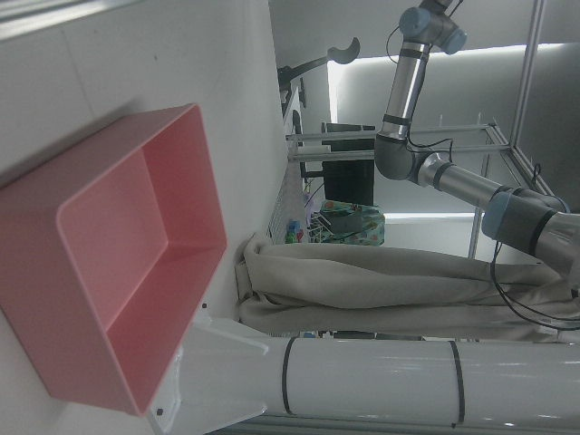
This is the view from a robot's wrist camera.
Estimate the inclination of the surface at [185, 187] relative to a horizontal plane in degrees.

90°

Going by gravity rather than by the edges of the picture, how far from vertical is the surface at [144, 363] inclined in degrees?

3°

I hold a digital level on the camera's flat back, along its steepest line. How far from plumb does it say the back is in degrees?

10°

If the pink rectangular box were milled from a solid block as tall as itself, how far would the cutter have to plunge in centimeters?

10.0 centimeters

